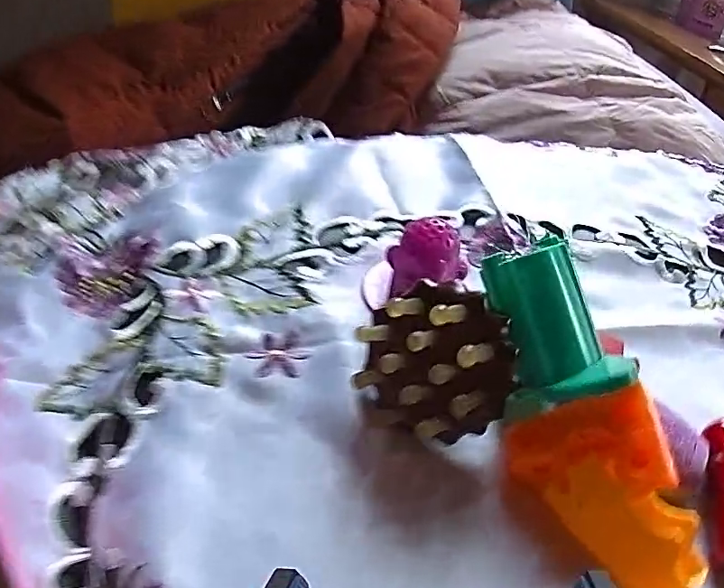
d(the purple toy at pixel (424, 251), the green-and-orange toy at pixel (578, 415)) (inches): 4.1
d(the brown spiked brush at pixel (434, 364), the spot at (376, 451)) (inches): 1.7
d(the rust quilt at pixel (236, 53), the spot at (228, 94)) (inches): 2.5
d(the spot at (441, 307), the spot at (531, 518)) (inches): 3.4
